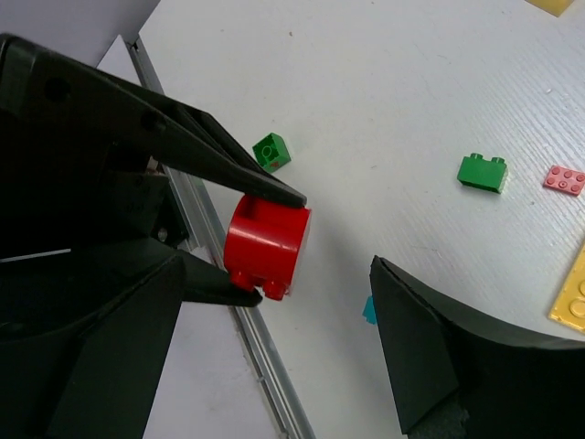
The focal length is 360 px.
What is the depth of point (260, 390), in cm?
41.2
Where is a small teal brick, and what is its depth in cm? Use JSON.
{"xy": [366, 313], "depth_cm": 32.1}
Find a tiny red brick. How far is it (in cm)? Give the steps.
Pixel: (565, 180)
Opposite edges: (562, 191), (568, 169)
Span in the image = √((568 − 562)² + (191 − 169)²) = 23 px
Actual span ≈ 1.7 cm
Distance = focal length × actual span / span in the image = 360 × 1.7 / 23 = 26.6 cm
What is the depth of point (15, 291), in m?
0.127
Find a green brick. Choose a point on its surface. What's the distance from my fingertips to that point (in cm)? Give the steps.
Where the fingertips would meet: at (277, 264), depth ≈ 14.9 cm
Green brick: at (478, 173), depth ≈ 27.8 cm
Forward = object depth − fingertip depth = 27.8 − 14.9 = 12.9 cm
Right of the fingertips ≈ 15.2 cm
Down from the fingertips ≈ -5.7 cm
Total distance = √(forward² + right² + down²) = √(12.9² + 15.2² + (-5.7)²) = 20.7 cm
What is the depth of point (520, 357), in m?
0.053
